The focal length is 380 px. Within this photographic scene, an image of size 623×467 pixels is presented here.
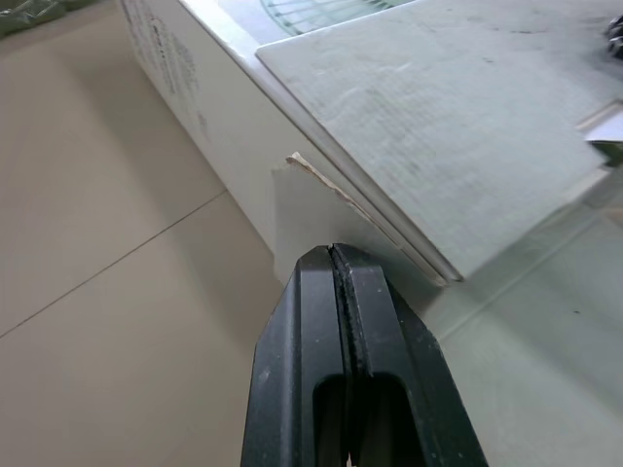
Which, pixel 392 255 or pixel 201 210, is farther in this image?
pixel 201 210

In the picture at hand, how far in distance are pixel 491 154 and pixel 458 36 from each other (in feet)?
0.167

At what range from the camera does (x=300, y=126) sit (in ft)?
0.321

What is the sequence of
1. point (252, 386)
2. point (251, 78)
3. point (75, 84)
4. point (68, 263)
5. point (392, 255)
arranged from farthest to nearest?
1. point (75, 84)
2. point (68, 263)
3. point (251, 78)
4. point (392, 255)
5. point (252, 386)

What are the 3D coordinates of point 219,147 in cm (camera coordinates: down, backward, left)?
(-3.8, -16.9, 4.0)

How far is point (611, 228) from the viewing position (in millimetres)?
185

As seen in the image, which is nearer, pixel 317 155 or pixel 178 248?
pixel 317 155

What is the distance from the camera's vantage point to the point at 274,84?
10.5 cm

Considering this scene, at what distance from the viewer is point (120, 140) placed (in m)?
0.210

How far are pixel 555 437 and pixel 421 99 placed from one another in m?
0.125

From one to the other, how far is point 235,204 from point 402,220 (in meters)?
0.120

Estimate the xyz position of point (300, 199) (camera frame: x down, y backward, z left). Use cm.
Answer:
(-1.0, -11.2, 0.3)

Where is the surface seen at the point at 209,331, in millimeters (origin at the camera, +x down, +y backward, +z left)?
(39, -151, 40)

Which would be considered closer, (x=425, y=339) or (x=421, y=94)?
(x=425, y=339)

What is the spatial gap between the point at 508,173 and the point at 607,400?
11.1 cm

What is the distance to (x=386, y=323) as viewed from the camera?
6.9 cm

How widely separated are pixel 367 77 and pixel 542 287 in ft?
0.409

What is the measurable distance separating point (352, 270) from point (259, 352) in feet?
0.096

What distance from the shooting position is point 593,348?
0.150m

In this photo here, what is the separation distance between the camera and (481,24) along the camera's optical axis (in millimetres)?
125

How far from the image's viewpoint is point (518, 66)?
113mm

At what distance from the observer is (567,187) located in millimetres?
88

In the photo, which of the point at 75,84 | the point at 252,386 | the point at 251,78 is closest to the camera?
the point at 252,386
